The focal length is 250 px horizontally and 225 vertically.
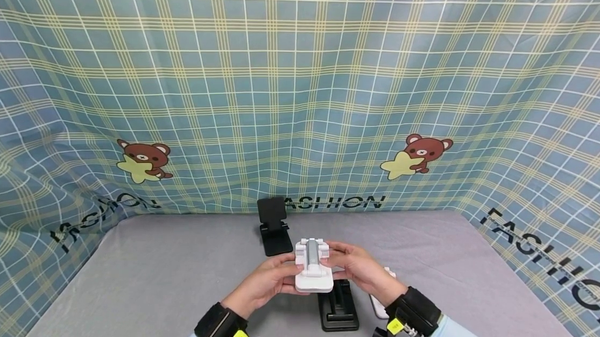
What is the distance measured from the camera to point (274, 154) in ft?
1.953

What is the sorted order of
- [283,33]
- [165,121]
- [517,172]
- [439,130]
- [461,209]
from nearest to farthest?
[283,33], [165,121], [439,130], [517,172], [461,209]

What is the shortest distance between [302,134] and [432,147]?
0.982ft

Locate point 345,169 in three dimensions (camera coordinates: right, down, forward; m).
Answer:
(0.111, 0.004, 0.625)

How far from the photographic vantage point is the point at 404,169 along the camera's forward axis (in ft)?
2.090

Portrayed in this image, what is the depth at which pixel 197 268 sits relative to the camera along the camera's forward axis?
58.2 cm

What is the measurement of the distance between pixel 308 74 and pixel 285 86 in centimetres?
4.7

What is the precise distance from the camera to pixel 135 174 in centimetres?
57.5

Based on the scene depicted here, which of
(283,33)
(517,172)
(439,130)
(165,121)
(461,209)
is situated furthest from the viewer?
(461,209)

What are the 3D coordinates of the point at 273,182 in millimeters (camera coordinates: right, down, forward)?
(-71, 39, 657)

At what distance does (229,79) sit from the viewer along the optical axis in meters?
0.445

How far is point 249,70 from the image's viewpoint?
440 millimetres

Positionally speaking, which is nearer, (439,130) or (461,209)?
(439,130)

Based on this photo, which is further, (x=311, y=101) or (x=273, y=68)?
(x=311, y=101)

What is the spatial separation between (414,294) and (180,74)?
540mm

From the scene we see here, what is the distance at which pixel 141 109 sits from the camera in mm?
453

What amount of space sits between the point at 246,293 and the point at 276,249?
256 millimetres

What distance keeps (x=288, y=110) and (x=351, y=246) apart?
316mm

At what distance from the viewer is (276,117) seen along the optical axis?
513 mm

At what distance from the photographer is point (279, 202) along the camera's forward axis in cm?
62.4

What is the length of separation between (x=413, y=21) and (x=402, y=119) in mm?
194

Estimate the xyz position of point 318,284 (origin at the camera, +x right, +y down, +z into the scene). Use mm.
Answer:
(32, 218, 429)

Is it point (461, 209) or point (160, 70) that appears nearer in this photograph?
point (160, 70)
